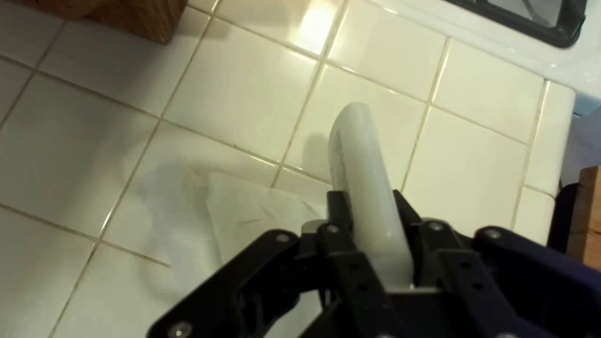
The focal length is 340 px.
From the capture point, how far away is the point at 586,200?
0.491 meters

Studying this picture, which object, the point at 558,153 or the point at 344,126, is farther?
the point at 558,153

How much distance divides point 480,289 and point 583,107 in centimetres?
40.6

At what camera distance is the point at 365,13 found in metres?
0.353

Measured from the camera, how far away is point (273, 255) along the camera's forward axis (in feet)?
0.361

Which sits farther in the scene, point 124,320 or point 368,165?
point 124,320

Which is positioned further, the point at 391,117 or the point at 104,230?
the point at 391,117

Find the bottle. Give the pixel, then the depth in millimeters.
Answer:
[366, 164], 164 millimeters

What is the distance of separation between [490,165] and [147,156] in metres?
0.316

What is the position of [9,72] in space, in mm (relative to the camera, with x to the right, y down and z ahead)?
(-253, -86, 297)

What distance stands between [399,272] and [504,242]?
1.44 inches

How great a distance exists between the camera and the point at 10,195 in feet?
0.907

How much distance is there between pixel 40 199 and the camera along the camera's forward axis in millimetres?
278

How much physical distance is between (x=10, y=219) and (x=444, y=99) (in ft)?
1.292

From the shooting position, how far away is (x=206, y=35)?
326 millimetres

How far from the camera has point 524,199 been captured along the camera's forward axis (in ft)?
1.074

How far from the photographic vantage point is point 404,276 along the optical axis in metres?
0.128

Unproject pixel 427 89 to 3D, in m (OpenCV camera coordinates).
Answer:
(0.124, -0.082, 0.341)
